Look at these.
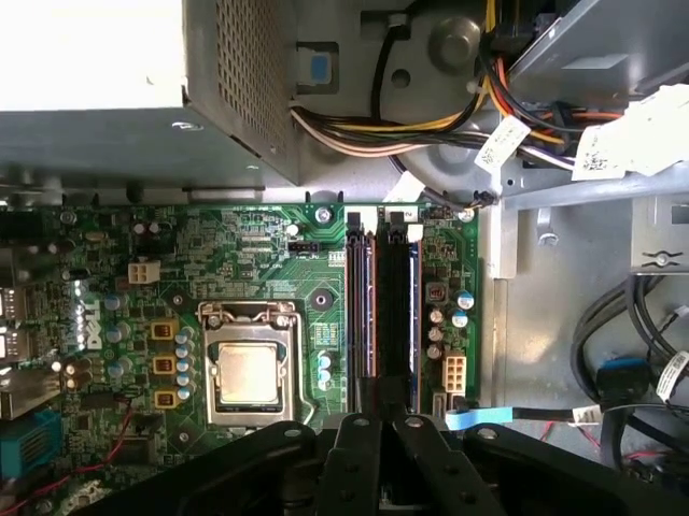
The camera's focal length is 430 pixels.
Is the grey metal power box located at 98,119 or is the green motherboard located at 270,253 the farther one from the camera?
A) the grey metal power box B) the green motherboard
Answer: B
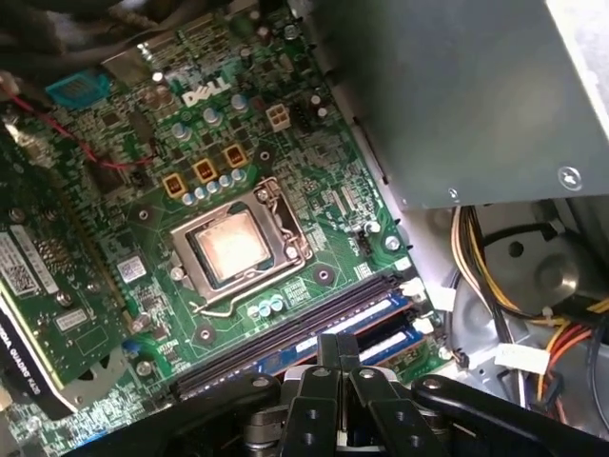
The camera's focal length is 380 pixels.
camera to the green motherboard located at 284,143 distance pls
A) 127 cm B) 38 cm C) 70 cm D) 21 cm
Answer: D
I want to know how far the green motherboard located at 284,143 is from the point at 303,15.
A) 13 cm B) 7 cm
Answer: B
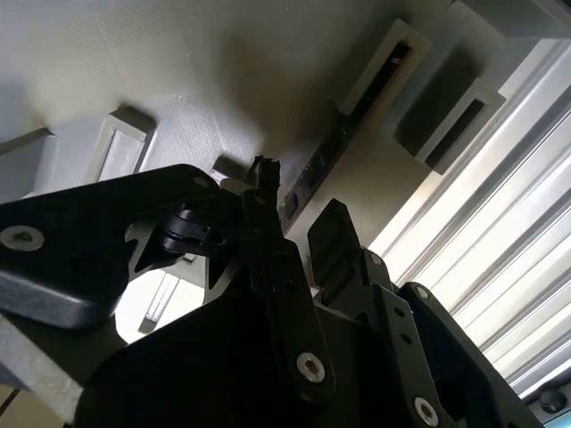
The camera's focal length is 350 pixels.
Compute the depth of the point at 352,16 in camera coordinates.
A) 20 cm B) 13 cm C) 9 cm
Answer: B
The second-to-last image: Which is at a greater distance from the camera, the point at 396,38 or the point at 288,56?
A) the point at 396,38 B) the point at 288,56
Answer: B
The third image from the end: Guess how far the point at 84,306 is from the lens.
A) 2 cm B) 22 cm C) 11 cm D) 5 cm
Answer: B
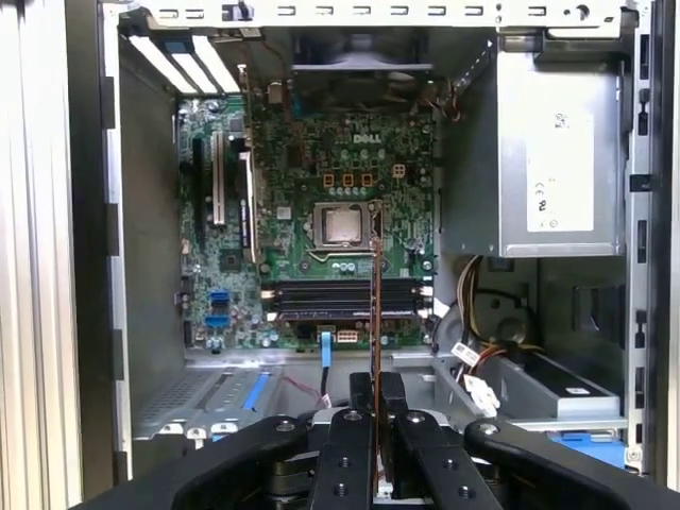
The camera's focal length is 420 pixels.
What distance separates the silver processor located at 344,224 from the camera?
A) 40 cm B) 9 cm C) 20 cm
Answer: A
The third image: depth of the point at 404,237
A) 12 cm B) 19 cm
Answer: B
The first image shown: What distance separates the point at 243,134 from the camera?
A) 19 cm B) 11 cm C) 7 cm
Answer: B
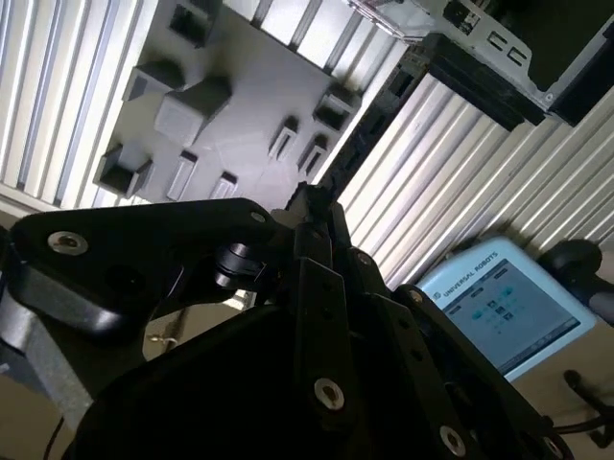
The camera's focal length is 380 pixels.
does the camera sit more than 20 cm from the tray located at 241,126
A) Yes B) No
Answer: A
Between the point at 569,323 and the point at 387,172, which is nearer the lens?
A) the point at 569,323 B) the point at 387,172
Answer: B
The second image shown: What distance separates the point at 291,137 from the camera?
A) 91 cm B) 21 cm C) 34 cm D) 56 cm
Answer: B
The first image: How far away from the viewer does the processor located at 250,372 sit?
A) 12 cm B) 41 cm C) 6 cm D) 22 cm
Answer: D
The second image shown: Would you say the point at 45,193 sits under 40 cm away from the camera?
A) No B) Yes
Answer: B
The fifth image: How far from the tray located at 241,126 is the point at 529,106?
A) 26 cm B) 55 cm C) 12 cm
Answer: A
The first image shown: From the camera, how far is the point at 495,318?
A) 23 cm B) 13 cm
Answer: A
